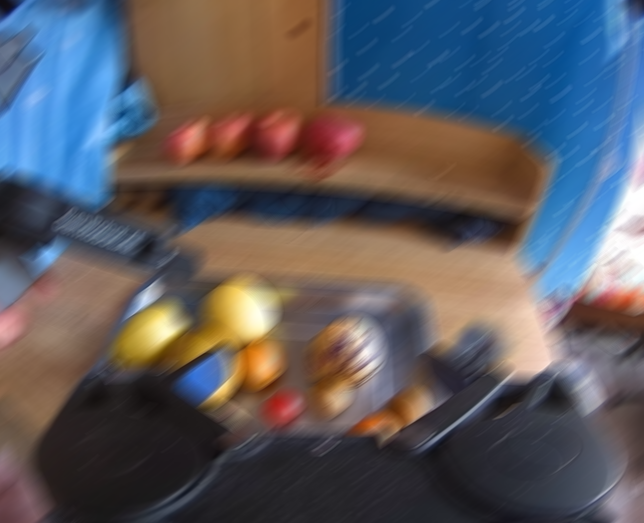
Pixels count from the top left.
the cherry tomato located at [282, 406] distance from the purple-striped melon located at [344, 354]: 6.0 cm
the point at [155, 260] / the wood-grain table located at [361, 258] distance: 24.9 cm
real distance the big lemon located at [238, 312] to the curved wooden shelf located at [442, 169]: 31.9 cm
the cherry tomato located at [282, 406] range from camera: 20.1 cm
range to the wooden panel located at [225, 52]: 33.7 cm
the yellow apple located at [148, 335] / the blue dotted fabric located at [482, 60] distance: 48.5 cm
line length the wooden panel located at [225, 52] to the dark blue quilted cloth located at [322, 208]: 29.0 cm
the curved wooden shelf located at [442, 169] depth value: 36.8 cm
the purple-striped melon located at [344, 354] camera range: 20.2 cm
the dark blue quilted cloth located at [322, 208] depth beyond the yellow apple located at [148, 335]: 16.4 cm
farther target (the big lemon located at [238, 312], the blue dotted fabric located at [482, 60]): the blue dotted fabric
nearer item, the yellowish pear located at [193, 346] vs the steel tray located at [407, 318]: the yellowish pear
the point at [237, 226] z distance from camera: 38.6 cm
